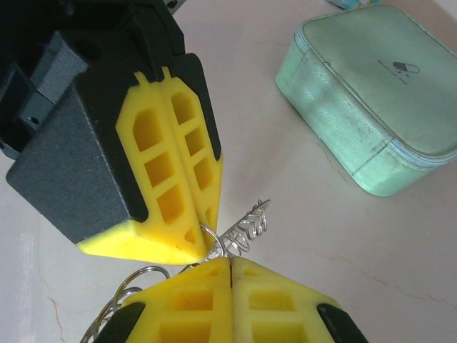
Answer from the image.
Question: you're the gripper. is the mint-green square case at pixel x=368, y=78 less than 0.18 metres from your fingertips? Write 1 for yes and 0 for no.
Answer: 0

